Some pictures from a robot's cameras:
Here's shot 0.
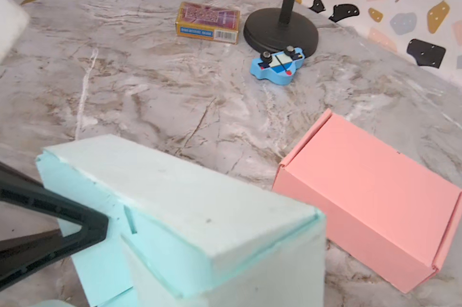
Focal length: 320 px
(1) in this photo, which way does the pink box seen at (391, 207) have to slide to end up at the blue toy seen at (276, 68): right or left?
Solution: Left
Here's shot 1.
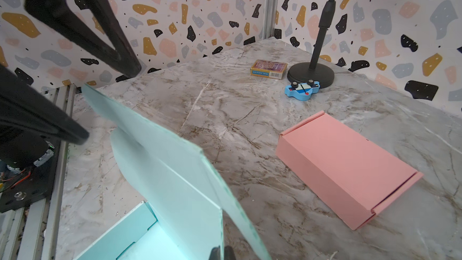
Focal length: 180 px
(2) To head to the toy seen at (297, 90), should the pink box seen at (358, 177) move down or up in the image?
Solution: Up
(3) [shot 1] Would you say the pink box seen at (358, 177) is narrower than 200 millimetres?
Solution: Yes
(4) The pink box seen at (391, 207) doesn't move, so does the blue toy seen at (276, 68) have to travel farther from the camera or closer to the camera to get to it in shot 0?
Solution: Closer
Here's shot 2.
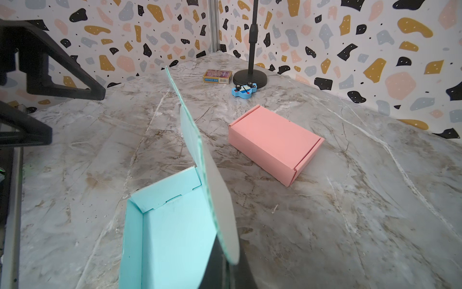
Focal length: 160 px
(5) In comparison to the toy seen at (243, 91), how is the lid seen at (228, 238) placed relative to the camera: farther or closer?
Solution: Closer
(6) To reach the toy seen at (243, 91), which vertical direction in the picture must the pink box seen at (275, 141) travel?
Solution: Up
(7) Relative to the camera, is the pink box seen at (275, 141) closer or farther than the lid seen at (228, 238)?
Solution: Farther
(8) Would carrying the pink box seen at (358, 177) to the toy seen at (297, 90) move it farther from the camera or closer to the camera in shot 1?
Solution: Farther
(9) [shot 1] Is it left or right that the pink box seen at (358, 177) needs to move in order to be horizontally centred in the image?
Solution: Left
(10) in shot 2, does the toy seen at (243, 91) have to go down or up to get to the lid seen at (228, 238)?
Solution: Down
